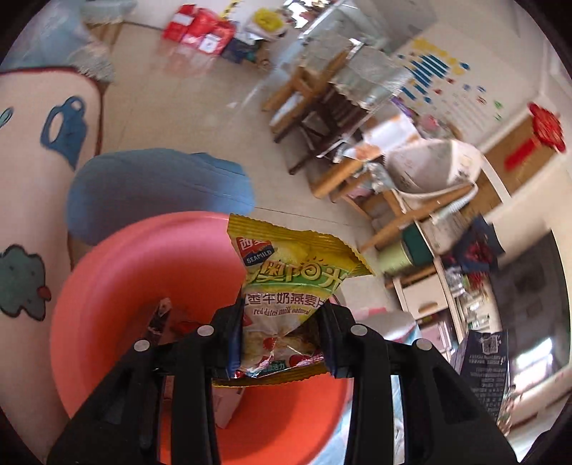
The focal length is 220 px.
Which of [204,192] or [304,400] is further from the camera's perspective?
[204,192]

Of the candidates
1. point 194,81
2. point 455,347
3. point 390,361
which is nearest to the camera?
point 390,361

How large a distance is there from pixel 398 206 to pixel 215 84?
170.7 cm

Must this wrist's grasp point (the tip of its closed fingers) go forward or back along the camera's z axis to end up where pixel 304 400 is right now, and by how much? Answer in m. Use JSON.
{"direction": "forward", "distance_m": 0.030}

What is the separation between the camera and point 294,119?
4.430 ft

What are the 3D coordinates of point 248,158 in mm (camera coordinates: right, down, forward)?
(-193, -419, 1175)

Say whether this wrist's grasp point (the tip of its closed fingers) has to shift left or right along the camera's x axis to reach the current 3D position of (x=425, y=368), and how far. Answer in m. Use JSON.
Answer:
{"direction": "right", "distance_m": 0.048}

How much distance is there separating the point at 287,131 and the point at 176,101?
784 mm

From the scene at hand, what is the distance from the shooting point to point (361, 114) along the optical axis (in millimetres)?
976

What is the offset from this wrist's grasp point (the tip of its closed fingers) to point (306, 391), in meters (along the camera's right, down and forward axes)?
(0.023, 0.115, 0.038)

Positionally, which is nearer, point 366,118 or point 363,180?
point 366,118

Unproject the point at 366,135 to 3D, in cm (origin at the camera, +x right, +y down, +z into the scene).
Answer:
(44.4, -51.7, 101.4)

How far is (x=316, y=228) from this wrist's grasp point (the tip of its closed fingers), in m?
1.127

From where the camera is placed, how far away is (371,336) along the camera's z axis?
0.235 ft

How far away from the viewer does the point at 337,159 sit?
1253 millimetres

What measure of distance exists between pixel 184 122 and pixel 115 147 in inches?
17.77

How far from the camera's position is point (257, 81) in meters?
2.132

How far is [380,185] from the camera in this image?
127.5cm

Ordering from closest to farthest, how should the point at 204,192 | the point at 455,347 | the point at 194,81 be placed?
the point at 204,192
the point at 455,347
the point at 194,81

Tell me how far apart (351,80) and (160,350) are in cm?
130.0

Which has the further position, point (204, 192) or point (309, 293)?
point (204, 192)

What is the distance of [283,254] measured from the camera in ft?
0.335

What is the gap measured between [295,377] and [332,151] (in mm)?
1313

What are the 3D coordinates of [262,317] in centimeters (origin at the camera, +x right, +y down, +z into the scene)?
(-0.9, 3.6, 9.0)

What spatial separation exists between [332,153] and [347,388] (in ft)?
4.276

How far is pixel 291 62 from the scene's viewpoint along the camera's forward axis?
2.563m

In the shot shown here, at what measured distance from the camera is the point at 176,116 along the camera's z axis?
99.0 cm
